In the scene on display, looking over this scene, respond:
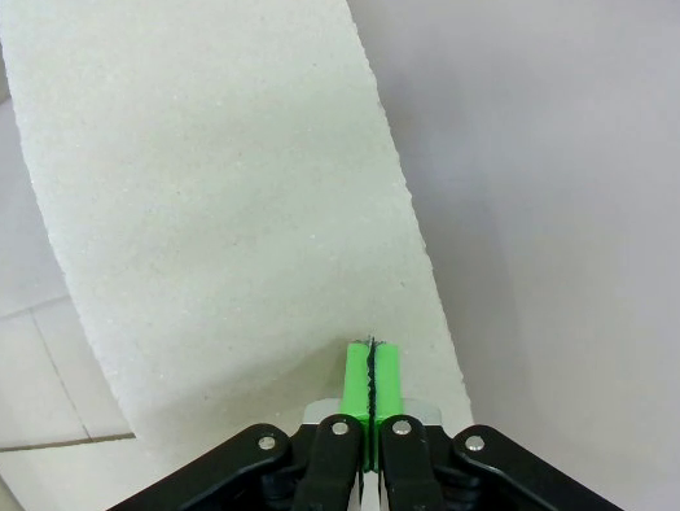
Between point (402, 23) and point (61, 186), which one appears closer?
point (61, 186)

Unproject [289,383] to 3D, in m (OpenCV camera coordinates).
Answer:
(-0.017, 0.042, 0.151)

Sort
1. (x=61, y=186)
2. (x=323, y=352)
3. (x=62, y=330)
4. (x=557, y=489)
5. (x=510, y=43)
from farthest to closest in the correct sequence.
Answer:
(x=62, y=330), (x=510, y=43), (x=323, y=352), (x=61, y=186), (x=557, y=489)

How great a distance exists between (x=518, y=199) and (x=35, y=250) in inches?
10.64

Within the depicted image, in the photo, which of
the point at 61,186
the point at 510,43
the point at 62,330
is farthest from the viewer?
the point at 62,330

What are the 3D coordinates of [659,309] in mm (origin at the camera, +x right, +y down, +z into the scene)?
(182, 32, 223)

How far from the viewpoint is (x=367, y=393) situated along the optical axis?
4.67 inches

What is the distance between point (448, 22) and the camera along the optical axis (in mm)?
201

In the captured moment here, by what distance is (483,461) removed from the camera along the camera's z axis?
8.9 cm

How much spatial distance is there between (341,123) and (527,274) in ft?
0.436

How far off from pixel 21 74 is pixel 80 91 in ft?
0.075

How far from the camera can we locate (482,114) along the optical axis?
210 millimetres

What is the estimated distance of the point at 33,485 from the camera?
0.920 ft

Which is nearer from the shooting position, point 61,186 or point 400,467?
point 400,467

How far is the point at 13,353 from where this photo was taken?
0.255 metres

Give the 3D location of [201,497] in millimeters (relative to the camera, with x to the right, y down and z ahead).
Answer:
(-27, 47, 81)

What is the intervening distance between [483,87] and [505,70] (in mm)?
15

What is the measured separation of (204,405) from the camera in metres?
0.147

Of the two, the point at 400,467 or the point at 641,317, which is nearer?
the point at 400,467

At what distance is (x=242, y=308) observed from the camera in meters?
0.145

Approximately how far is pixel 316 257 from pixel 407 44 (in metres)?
0.123

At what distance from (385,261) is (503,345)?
0.389 feet

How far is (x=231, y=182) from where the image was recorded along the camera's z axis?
0.140 metres
